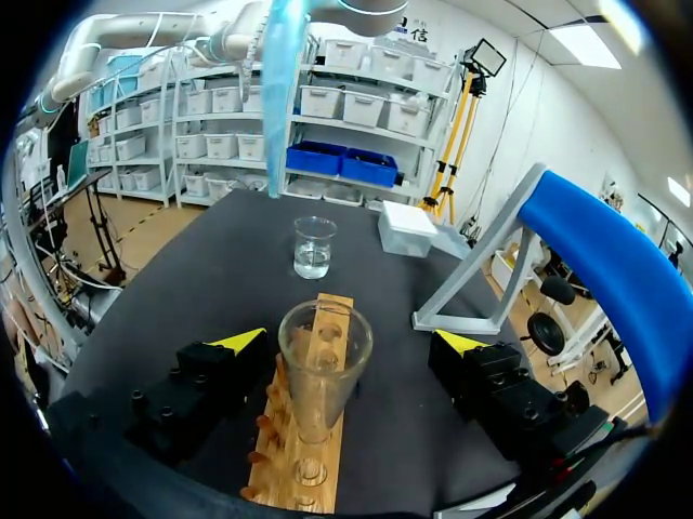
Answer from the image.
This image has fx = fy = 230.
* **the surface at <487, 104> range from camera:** 164 cm
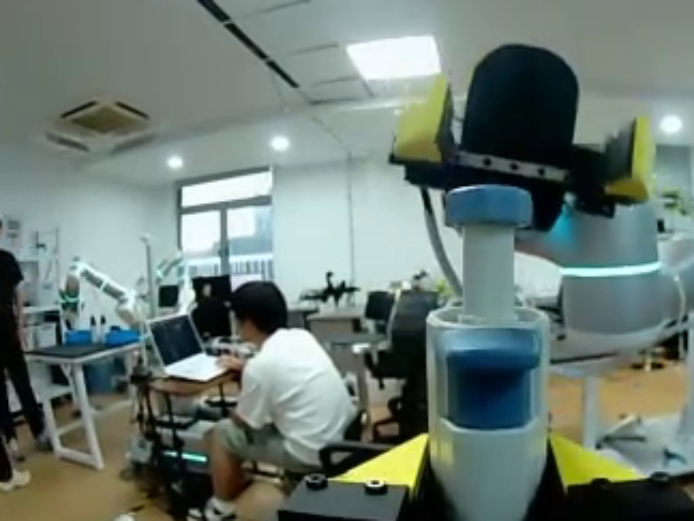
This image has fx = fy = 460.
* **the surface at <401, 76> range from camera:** 344 cm
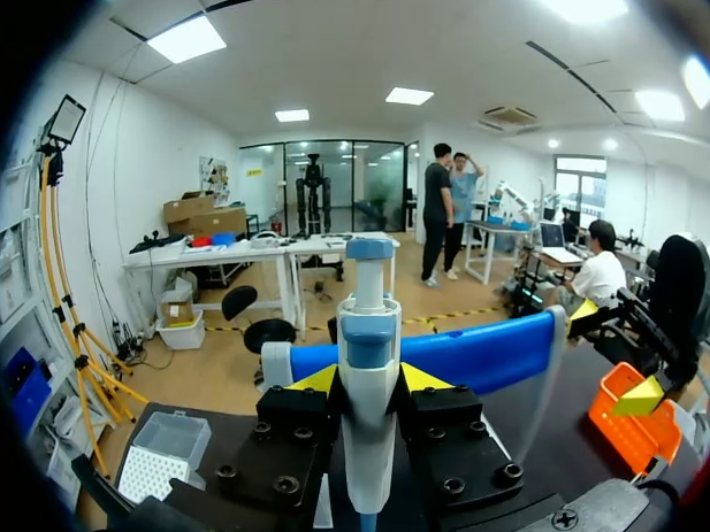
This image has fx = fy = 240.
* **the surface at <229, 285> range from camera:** 293 cm
